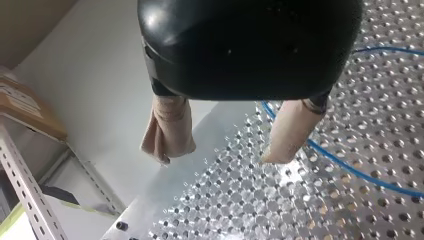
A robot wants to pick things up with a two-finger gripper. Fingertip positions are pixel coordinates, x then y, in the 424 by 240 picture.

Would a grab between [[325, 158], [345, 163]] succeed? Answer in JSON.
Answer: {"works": false, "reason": "too_narrow"}

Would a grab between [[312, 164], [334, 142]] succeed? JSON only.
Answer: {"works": true}

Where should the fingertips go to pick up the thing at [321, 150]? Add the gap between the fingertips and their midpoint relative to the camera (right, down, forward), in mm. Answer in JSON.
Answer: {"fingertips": [[327, 170], [343, 150]], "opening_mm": 28, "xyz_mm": [128, 33, 325]}

